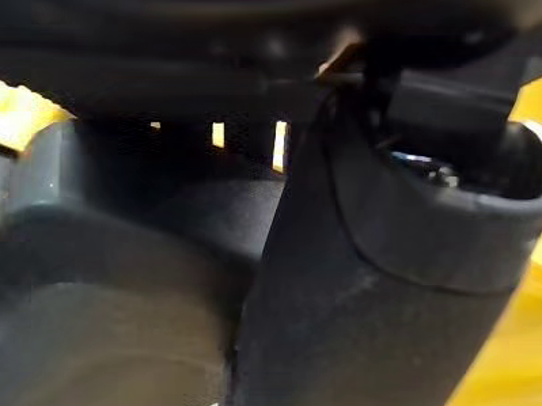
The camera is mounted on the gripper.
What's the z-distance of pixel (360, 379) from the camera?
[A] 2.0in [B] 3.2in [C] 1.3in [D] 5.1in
[B] 3.2in
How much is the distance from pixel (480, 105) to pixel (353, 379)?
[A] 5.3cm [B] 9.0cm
[A] 5.3cm
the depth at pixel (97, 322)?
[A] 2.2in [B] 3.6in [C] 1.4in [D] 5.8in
[B] 3.6in
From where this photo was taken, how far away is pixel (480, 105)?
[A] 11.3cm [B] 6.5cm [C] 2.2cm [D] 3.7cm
[B] 6.5cm
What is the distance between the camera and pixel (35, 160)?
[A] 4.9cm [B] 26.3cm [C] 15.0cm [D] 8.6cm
[D] 8.6cm
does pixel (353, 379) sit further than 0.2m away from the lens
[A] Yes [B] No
[B] No
